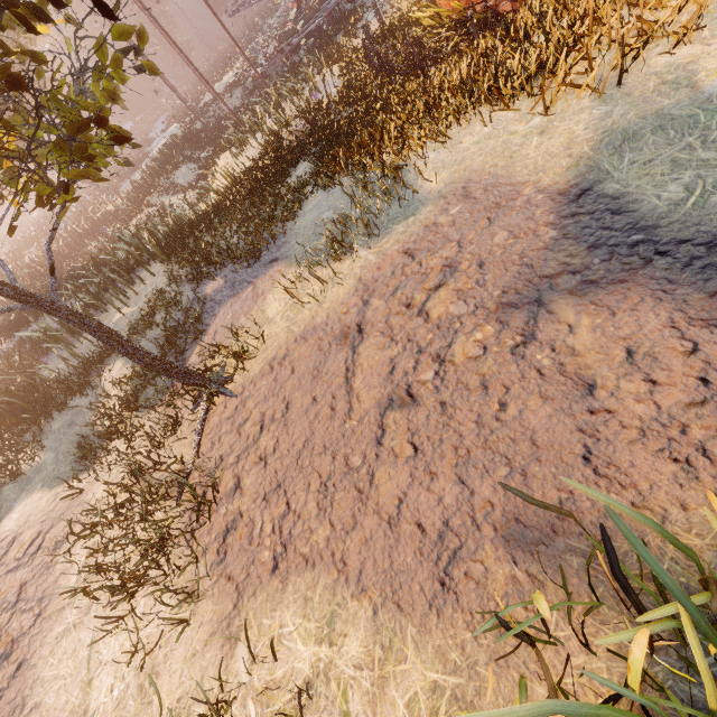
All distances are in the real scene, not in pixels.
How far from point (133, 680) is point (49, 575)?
98.7 inches

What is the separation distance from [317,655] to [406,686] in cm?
78

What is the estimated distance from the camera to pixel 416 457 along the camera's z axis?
10.7 ft

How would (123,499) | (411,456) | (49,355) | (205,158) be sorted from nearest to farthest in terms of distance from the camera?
1. (411,456)
2. (123,499)
3. (49,355)
4. (205,158)

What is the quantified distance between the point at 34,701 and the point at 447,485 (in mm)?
5057

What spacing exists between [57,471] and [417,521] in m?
7.00

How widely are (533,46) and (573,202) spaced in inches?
127

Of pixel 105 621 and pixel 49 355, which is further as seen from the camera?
pixel 49 355

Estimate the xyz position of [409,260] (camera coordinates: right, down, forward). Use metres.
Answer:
(0.67, -1.29, 4.70)

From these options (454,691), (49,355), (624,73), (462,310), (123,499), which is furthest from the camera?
(49,355)

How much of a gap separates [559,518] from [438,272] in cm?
283

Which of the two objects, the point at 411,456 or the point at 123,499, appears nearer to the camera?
the point at 411,456

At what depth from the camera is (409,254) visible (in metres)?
4.77

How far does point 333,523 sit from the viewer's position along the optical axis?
3.40 meters

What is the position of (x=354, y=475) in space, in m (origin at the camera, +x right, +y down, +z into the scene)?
(-0.04, 1.15, 3.53)

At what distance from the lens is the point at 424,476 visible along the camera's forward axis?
3.12m

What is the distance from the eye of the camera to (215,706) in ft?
10.0

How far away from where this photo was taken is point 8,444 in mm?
8219

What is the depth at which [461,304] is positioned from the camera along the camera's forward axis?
385 centimetres

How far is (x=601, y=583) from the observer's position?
7.11 feet

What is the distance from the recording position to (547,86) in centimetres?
450

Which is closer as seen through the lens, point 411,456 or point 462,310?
point 411,456

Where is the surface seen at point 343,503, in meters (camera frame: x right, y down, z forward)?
(-0.15, 1.39, 3.44)
